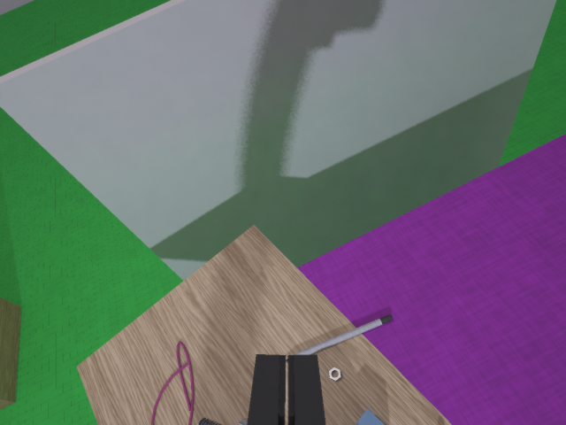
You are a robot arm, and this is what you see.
Point (5, 269) appears at a camera distance of 157.6 cm.
Between the pen at (345, 336) and the nut at (333, 370), the distance is 4.3 cm.
The pen at (345, 336) appears at a camera distance of 45.5 cm.
Relative to point (234, 248), point (305, 240) is further back by 43.7 cm.
